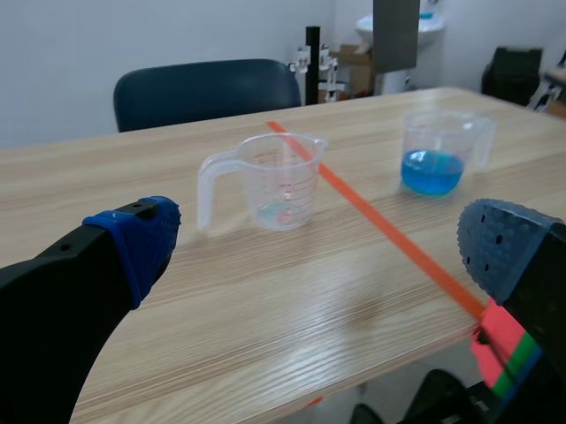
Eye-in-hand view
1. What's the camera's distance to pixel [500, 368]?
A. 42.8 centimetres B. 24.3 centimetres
B
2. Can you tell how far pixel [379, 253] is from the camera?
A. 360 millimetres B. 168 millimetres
A
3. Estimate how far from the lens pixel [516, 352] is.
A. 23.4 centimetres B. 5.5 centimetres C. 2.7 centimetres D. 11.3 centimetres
A
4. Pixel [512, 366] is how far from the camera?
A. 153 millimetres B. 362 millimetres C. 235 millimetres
C
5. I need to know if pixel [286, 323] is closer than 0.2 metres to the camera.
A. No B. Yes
A
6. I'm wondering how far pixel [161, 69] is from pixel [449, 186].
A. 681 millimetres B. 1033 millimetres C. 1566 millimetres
A
